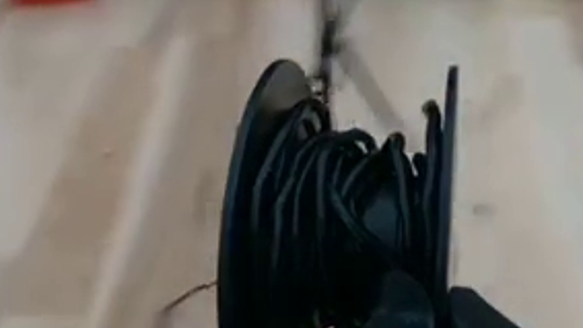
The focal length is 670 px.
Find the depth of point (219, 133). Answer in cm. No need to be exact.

45cm

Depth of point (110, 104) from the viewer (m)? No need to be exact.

0.47m

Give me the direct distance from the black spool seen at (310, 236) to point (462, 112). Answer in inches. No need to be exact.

14in

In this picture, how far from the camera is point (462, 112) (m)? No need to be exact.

0.45m

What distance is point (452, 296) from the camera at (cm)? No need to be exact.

10cm

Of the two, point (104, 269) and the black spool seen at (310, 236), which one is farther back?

Point (104, 269)

